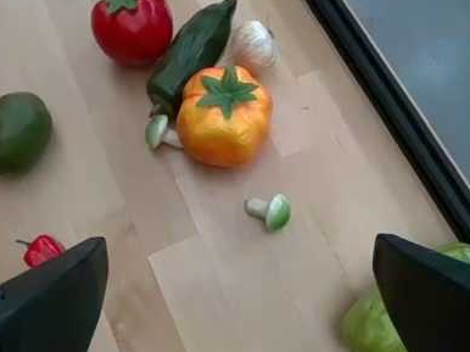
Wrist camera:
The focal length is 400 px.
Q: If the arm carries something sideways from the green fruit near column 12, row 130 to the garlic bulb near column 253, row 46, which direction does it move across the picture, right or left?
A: right
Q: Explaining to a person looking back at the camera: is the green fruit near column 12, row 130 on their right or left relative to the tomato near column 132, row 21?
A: right
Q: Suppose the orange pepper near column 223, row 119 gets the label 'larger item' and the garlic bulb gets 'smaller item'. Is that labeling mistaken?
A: no
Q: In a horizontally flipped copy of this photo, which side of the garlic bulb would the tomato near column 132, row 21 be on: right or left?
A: right
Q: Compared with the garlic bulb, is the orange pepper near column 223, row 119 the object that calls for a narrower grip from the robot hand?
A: no
